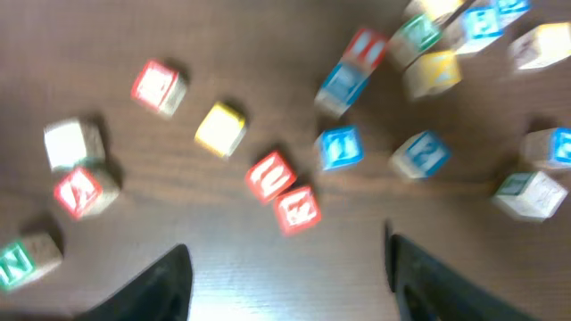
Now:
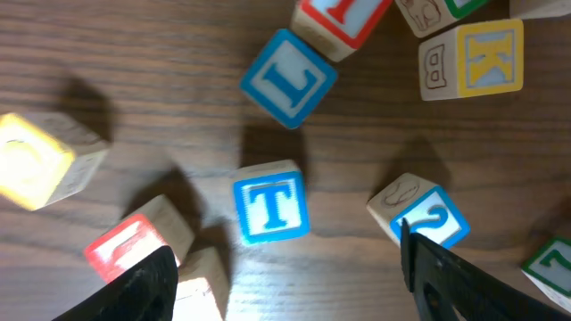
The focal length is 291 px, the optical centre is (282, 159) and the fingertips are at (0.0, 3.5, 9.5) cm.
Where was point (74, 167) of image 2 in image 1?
[240, 133]
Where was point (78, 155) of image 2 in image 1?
[243, 126]
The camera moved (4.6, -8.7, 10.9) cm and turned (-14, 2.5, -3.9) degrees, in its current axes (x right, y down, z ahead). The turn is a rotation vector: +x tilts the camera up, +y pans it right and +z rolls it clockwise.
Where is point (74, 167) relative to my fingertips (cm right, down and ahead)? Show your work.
Same point in image 1: (240, 133)
Lens distortion: small
Corrected for the turn = (240, 133) rotated by (14, -2.5, 3.9) degrees = (229, 54)
Disparity in x = 229 - 74 = 155 px
Pixels from centre = 229 - 282 = -53 px
Depth = (focal length * move right - pixels from centre * move ahead) / disparity = (291 * 4.6 - (-53) * 10.9) / 155 = (1338.6 - (-577.7)) / 155 = 1916.3 / 155 = 12.4 cm
Right of the camera = (x - centre x) * depth / focal length = (74 - 282) * 12.4 / 291 = -8.9 cm
Down from the camera = (y - centre y) * depth / focal length = (167 - 159) * 12.4 / 291 = 0.3 cm
From the fingertips = (right, down, depth) - fingertips = (-8.9, 0.3, 12.4) - (0.0, 3.5, 9.5) = (-8.9, -3.2, 2.9) cm
If I closed now, would that point be between the fingertips? no
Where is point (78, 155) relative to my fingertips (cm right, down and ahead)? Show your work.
Same point in image 1: (243, 126)
Lens distortion: small
Corrected for the turn = (243, 126) rotated by (14, -2.5, 3.9) degrees = (232, 47)
Disparity in x = 232 - 78 = 154 px
Pixels from centre = 232 - 282 = -50 px
Depth = (focal length * move right - pixels from centre * move ahead) / disparity = (291 * 4.6 - (-50) * 10.9) / 154 = (1338.6 - (-545)) / 154 = 1883.6 / 154 = 12.2 cm
Right of the camera = (x - centre x) * depth / focal length = (78 - 282) * 12.2 / 291 = -8.6 cm
Down from the camera = (y - centre y) * depth / focal length = (155 - 159) * 12.2 / 291 = -0.2 cm
From the fingertips = (right, down, depth) - fingertips = (-8.6, -0.2, 12.2) - (0.0, 3.5, 9.5) = (-8.6, -3.7, 2.7) cm
If I closed now, would that point be between the fingertips? no
